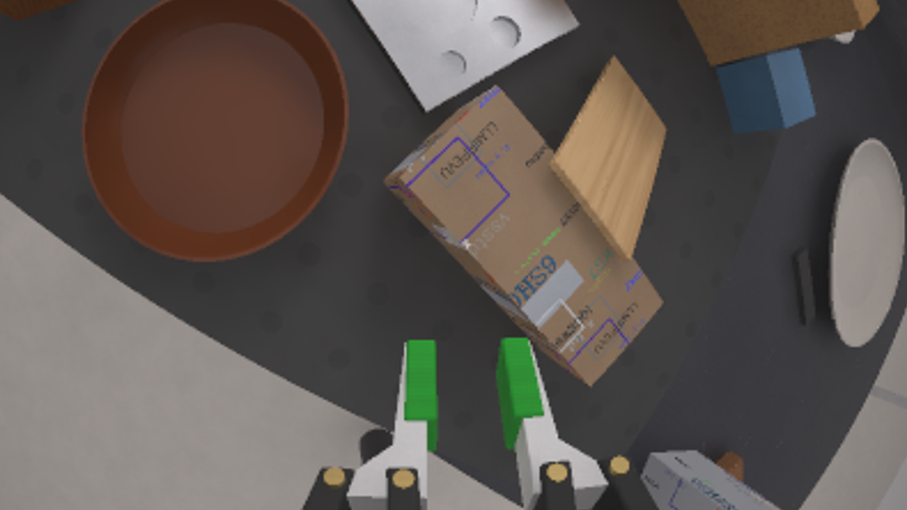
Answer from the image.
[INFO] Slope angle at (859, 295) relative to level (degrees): 3
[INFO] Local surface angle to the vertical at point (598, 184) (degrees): 59
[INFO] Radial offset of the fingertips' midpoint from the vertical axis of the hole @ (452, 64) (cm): 11.8
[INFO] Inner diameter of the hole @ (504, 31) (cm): 1.9
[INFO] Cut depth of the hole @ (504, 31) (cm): 0.5
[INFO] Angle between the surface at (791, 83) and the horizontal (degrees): 0
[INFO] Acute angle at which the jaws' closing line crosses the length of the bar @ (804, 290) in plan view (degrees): 64
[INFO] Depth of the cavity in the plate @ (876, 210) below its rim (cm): 1.7
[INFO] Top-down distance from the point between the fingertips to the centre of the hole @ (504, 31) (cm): 14.7
